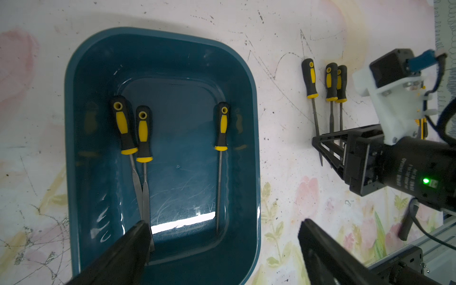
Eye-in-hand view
[request] How far in front of the tool tip does the single file sit along the tool axis, ignoring sideways offset? Report lengths in centimetres. Round it.
[reply] 13 cm
[request] How far in front of the tool tip does the storage box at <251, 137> sit along the tool axis, ignoring sideways offset? Report lengths in centimetres. Round it.
[reply] 10 cm
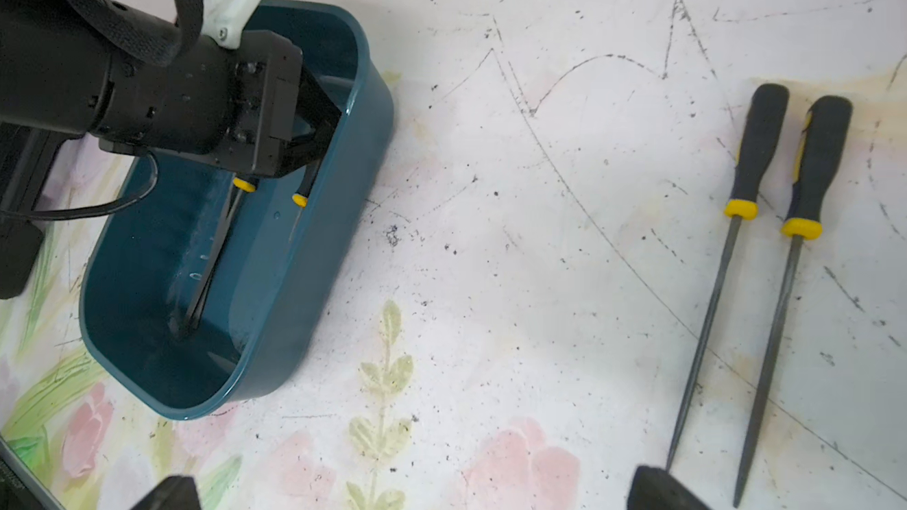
[request] How far in front of the tool tip does the box at <328, 260> sit along the tool axis, ignoring sideways offset? Report lengths in centimetres. Round it.
[reply] 19 cm
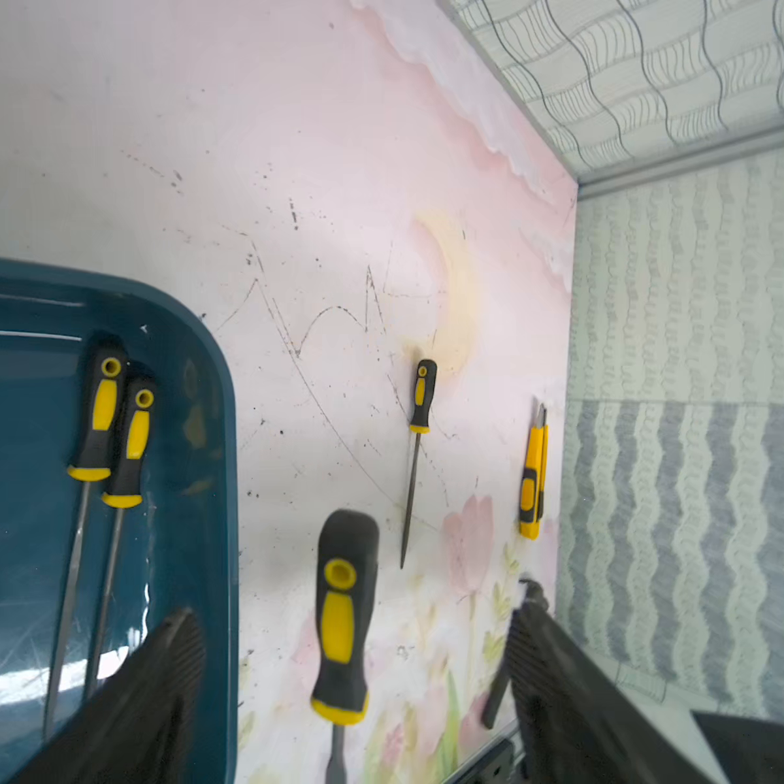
[request] How far in front of the tool tip does the loose file at <421, 397> sit along the tool axis, ignoring sideways offset? Report lengths in centimetres. Round it.
[reply] 28 cm
